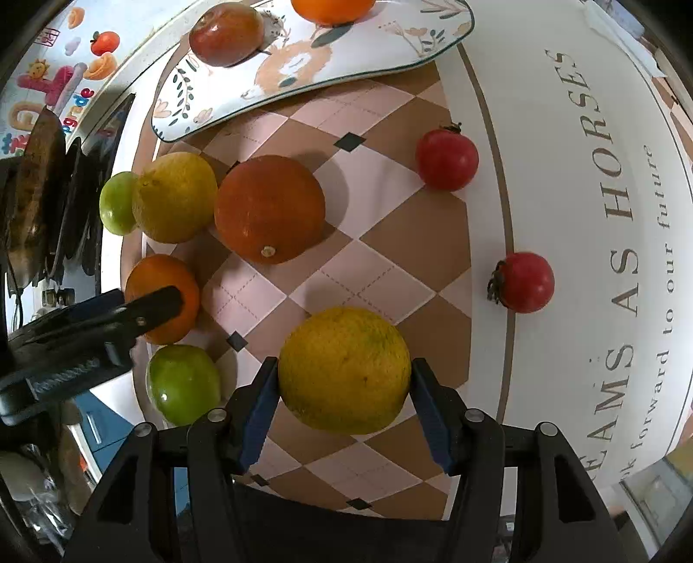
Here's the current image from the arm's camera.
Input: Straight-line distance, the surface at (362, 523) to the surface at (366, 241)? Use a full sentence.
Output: The segment joining the surface at (362, 523) and the surface at (366, 241) has a length of 20.2cm.
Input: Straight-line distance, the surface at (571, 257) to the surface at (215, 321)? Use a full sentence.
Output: The segment joining the surface at (571, 257) and the surface at (215, 321) has a length of 22.8cm.
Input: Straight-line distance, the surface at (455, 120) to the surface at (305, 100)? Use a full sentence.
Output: The segment joining the surface at (455, 120) and the surface at (305, 100) has a length of 9.9cm.
